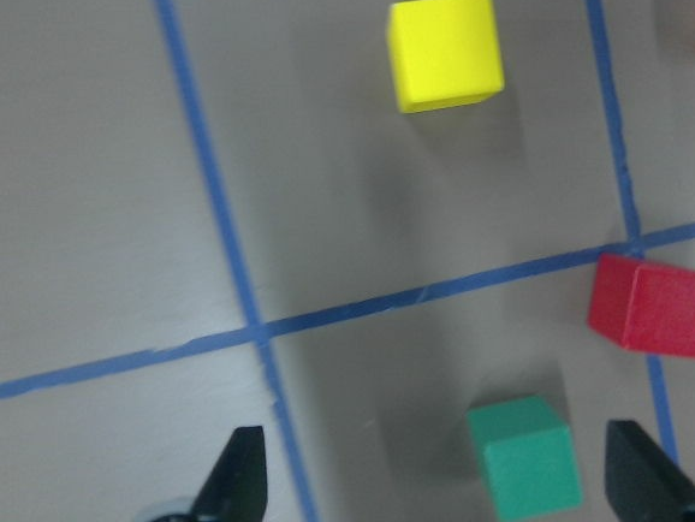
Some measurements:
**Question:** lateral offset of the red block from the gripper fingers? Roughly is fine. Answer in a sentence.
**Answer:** Compared with the fingertips, the red block sits off to the side by 133 mm to the right.

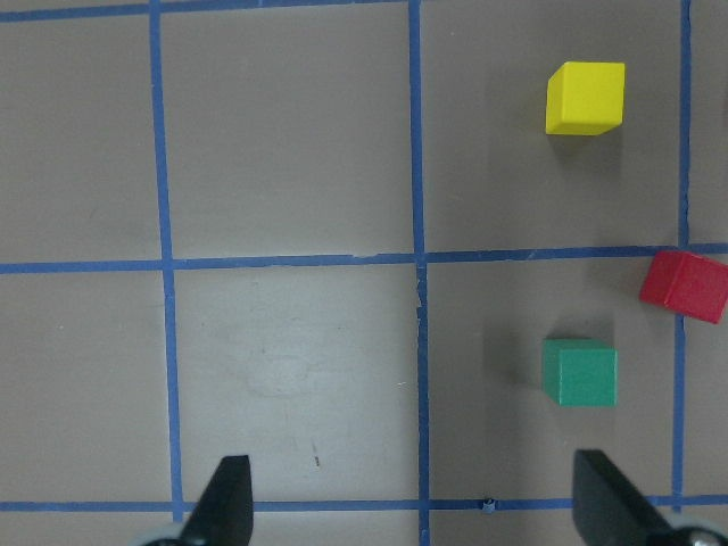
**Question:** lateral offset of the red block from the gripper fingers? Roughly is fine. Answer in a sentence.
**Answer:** Compared with the fingertips, the red block sits off to the side by 253 mm to the right.

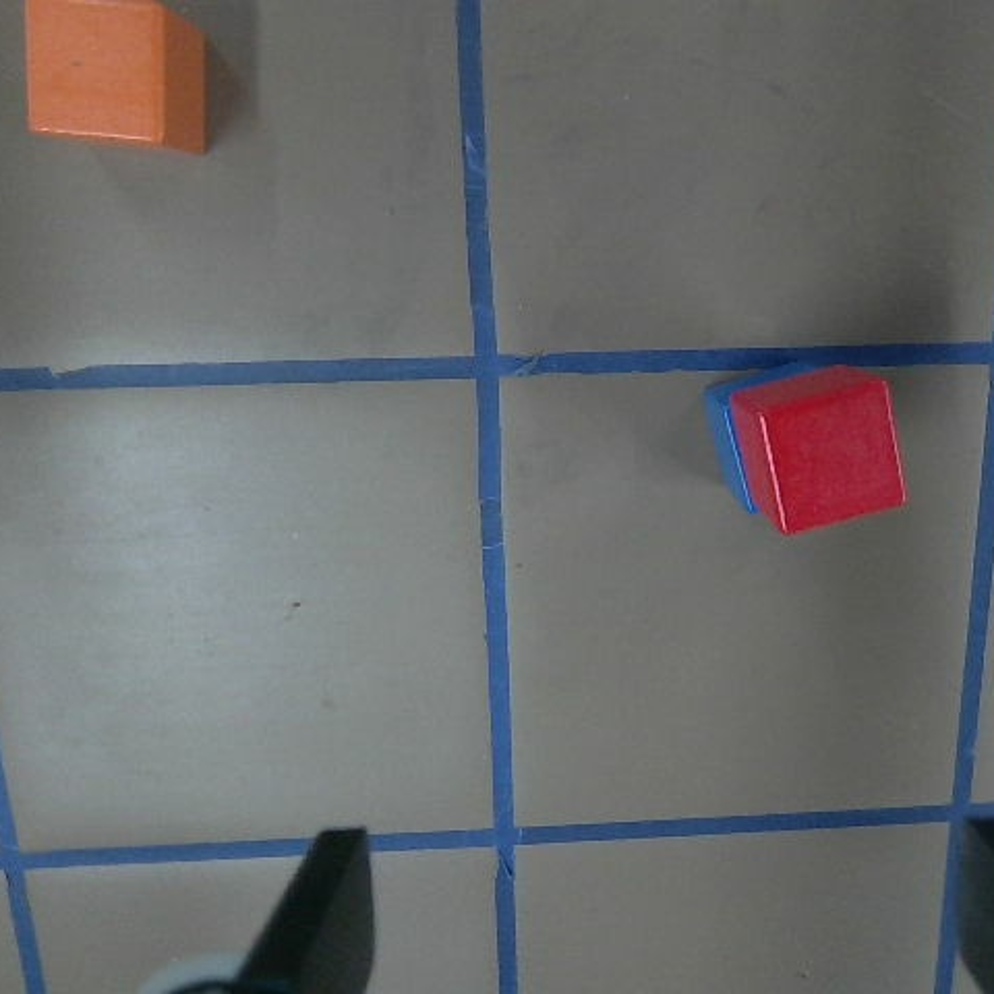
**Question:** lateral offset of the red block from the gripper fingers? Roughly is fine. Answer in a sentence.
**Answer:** Compared with the fingertips, the red block sits off to the side by 72 mm to the right.

